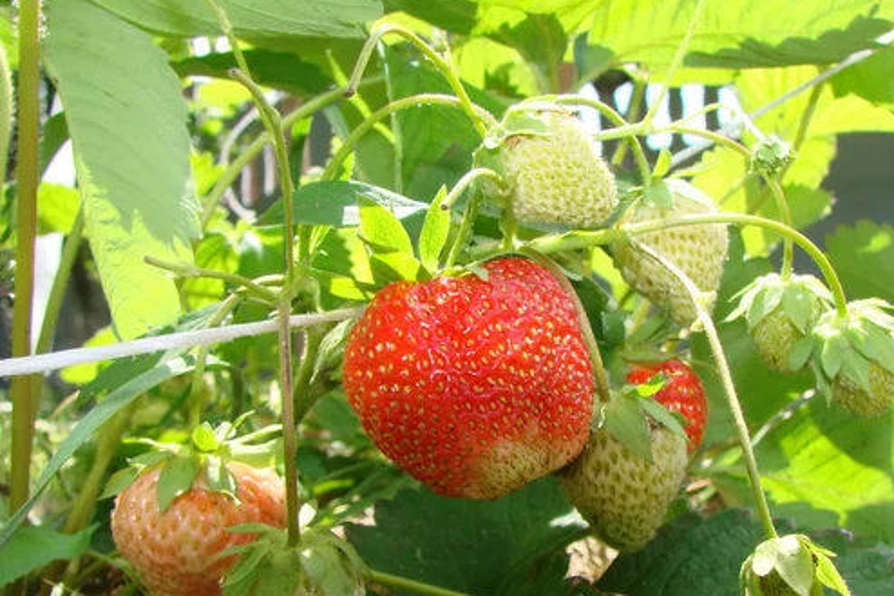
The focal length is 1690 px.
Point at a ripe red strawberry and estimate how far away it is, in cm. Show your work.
Position in the image: (473, 377)
Endpoints: (344, 368), (592, 388)
Apparent size = sqrt((592 - 344)^2 + (388 - 368)^2) = 249 px
Actual size ≈ 4.4 cm
Distance from the camera = focal length * actual size / apparent size = 1690 * 4.4 / 249 = 29.9 cm
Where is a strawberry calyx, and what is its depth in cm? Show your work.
Position in the image: (199, 461)
Endpoints: (104, 488), (279, 441)
Apparent size = sqrt((279 - 104)^2 + (488 - 441)^2) = 181 px
Actual size ≈ 3.5 cm
Distance from the camera = focal length * actual size / apparent size = 1690 * 3.5 / 181 = 32.7 cm
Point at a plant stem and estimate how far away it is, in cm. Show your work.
Position in the image: (285, 301)
Endpoints: (248, 76), (295, 544)
Apparent size = sqrt((295 - 248)^2 + (544 - 76)^2) = 470 px
Actual size ≈ 8.0 cm
Distance from the camera = focal length * actual size / apparent size = 1690 * 8.0 / 470 = 28.8 cm
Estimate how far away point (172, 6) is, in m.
0.323
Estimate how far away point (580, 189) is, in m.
0.303
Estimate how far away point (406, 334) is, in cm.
29.2
